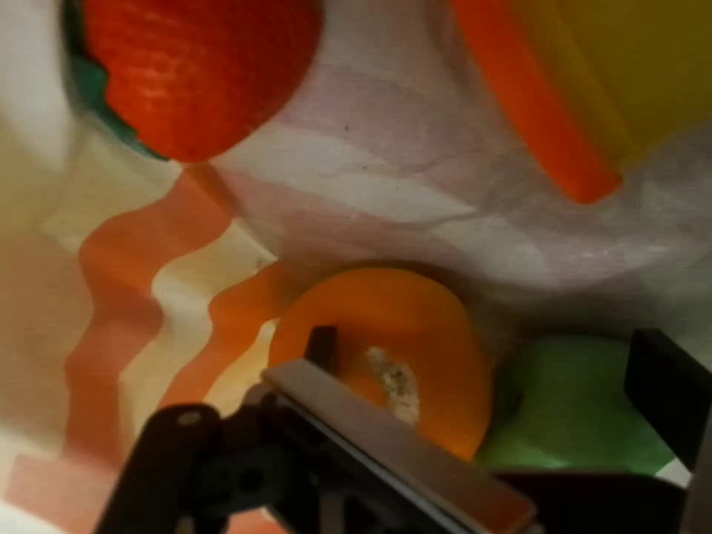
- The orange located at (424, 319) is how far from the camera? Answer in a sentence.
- The distance from the camera to the orange located at (424, 319) is 15.9 cm.
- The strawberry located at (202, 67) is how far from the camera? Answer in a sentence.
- The distance from the camera to the strawberry located at (202, 67) is 12.1 cm.
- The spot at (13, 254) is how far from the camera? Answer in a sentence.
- The distance from the camera to the spot at (13, 254) is 15.0 cm.
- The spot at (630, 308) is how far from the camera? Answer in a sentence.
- The distance from the camera to the spot at (630, 308) is 17.6 cm.
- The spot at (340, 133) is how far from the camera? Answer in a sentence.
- The distance from the camera to the spot at (340, 133) is 15.5 cm.
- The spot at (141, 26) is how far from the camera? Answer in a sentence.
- The distance from the camera to the spot at (141, 26) is 11.7 cm.
